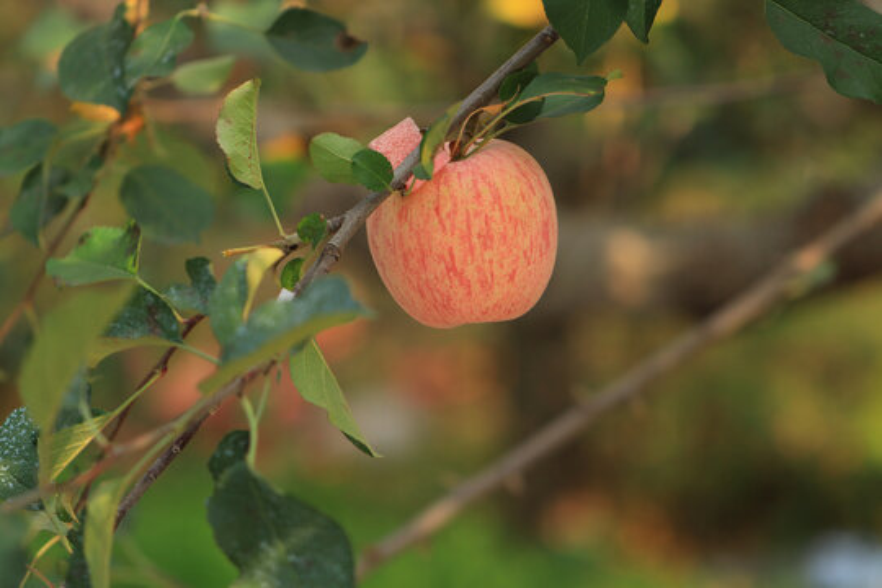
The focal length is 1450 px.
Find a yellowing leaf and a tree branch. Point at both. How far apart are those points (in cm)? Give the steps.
Yellowing leaf: pixel (257, 273), depth ≈ 55.8 cm
Tree branch: pixel (342, 242), depth ≈ 58.7 cm
Gap across the image ≈ 3.3 cm
Depth gap = 58.7 − 55.8 = 2.9 cm
Total distance = √(gap across the image² + depth gap²) = √(3.3² + 2.9²) = 4.4 cm
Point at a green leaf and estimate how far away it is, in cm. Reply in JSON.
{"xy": [285, 327], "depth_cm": 49.6}
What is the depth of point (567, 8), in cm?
61.2
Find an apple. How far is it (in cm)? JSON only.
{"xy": [466, 234], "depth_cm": 66.9}
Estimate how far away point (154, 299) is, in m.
0.593
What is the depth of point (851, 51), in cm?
62.6
